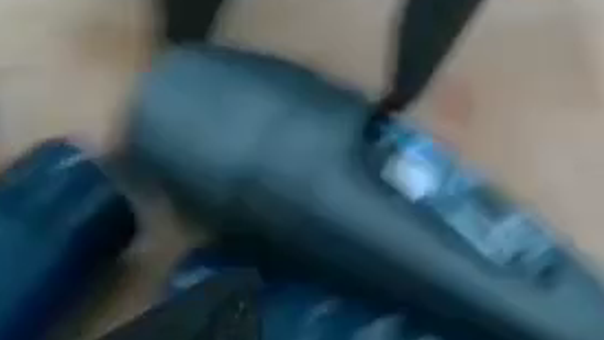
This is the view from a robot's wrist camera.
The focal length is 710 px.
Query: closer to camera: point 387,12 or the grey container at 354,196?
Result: The grey container at 354,196
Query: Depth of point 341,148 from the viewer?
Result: About 0.136 m
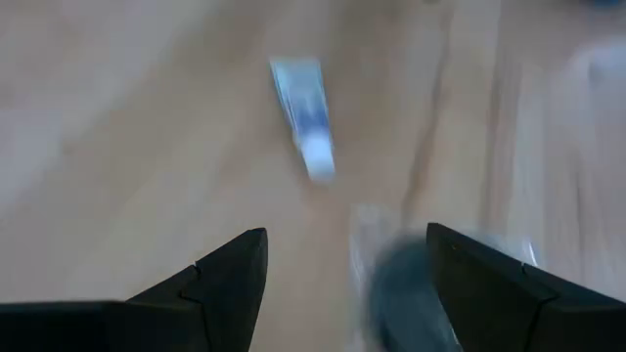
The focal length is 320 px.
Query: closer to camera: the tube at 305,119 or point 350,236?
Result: Point 350,236
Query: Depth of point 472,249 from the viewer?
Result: About 0.083 m
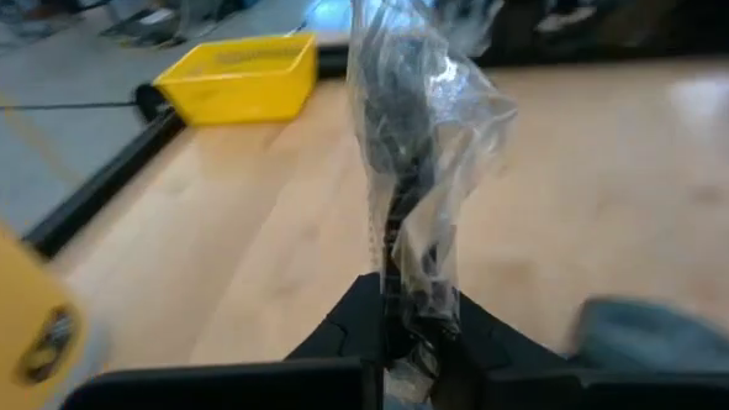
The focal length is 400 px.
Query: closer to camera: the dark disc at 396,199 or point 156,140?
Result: The dark disc at 396,199
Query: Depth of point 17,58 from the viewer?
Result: About 4.090 m
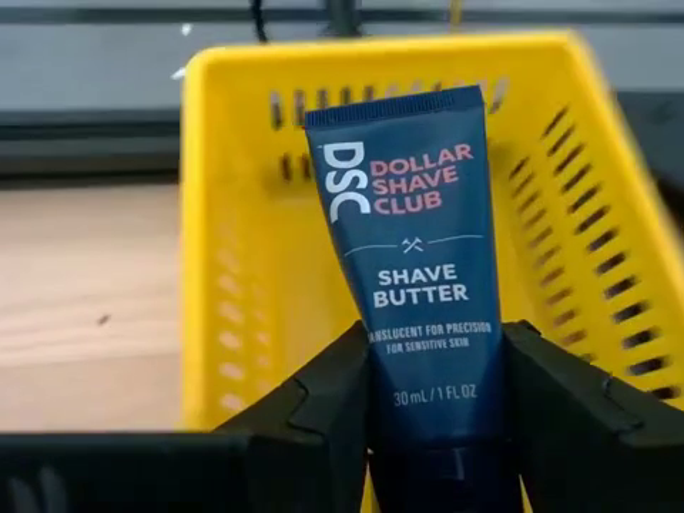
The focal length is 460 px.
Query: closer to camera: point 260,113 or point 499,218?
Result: Point 260,113
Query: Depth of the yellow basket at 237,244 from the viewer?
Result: About 0.126 m
